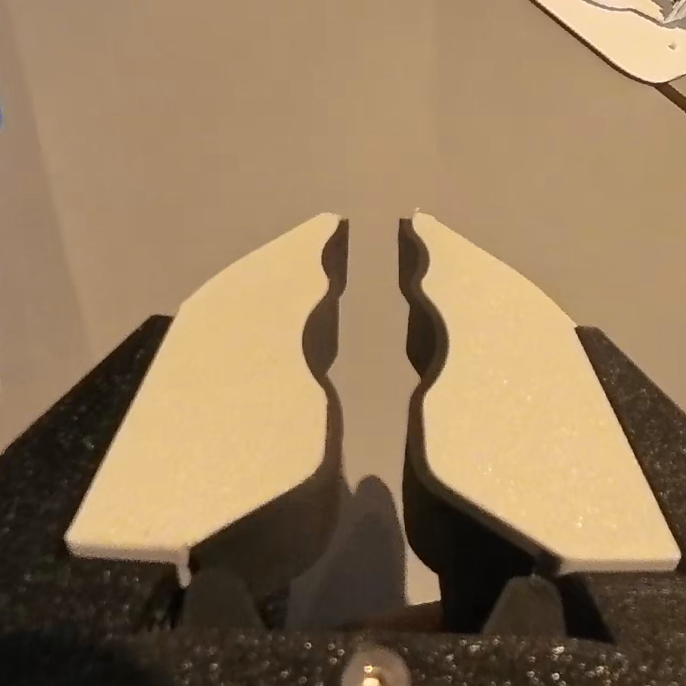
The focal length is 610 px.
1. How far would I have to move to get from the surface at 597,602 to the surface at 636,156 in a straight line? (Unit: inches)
13.1
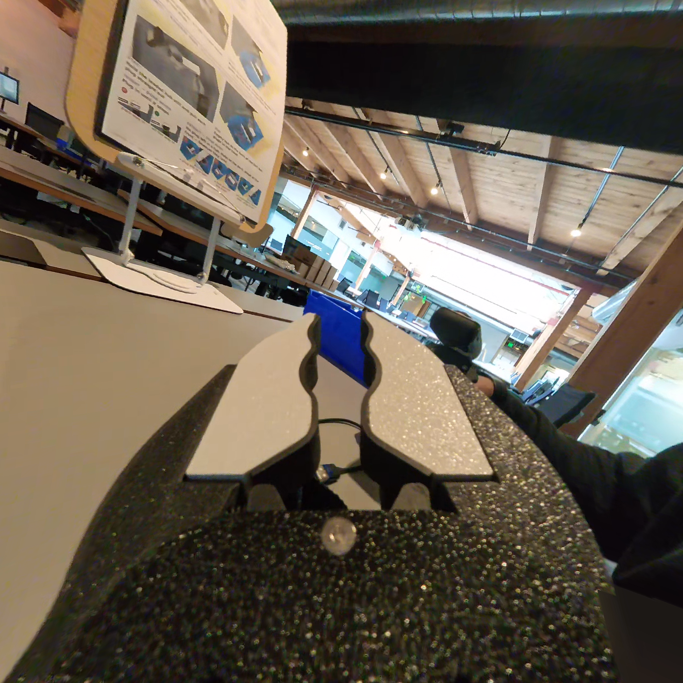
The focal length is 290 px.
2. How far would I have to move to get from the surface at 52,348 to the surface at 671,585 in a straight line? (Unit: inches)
21.8
